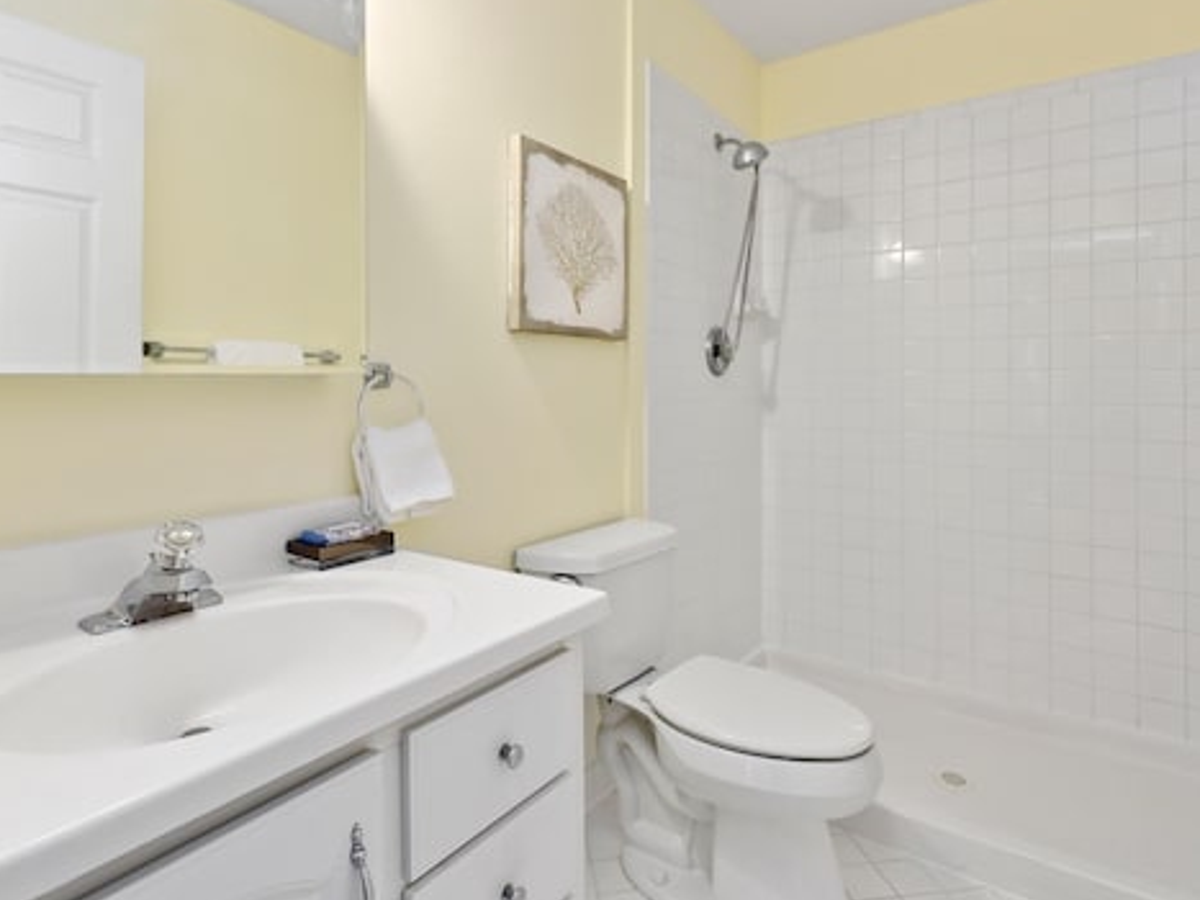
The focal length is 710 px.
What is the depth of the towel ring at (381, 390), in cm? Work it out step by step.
Edge pixels: (356, 405), (426, 405)
Real size ~ 11.7 cm
Size in the image = 426 - 356 = 70 px
Distance from the camera = focal length * real size / size in the image = 710 * 11.7 / 70 = 118.7 cm
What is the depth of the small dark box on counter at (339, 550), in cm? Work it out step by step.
Edge pixels: (285, 553), (394, 546)
Real size ~ 15.9 cm
Size in the image = sqrt((394 - 285)**2 + (553 - 546)**2) = 109 px
Distance from the camera = focal length * real size / size in the image = 710 * 15.9 / 109 = 103.6 cm
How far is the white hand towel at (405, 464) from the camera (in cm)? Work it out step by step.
Edge pixels: (370, 426), (400, 521)
Real size ~ 16.4 cm
Size in the image = sqrt((400 - 370)**2 + (521 - 426)**2) = 100 px
Distance from the camera = focal length * real size / size in the image = 710 * 16.4 / 100 = 116.4 cm
